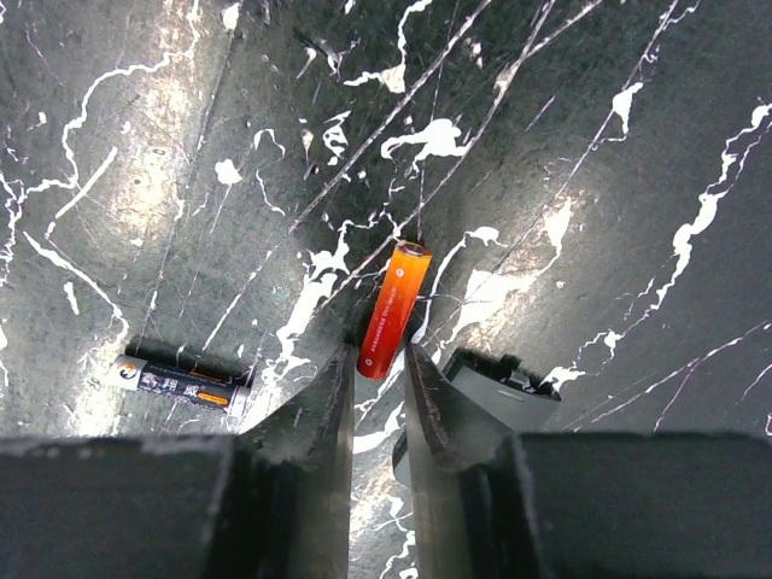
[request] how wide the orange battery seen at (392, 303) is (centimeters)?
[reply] The estimated width of the orange battery seen at (392, 303) is 1.0 cm.
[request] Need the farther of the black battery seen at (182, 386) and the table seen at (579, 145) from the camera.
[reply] Comparing how far the black battery seen at (182, 386) and the table seen at (579, 145) are from the camera, the farther is the black battery.
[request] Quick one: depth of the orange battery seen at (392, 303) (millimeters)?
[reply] The orange battery seen at (392, 303) appears at a camera distance of 133 mm.
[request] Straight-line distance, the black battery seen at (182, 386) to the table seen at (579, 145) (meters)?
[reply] The black battery seen at (182, 386) and the table seen at (579, 145) are 0.135 m apart.
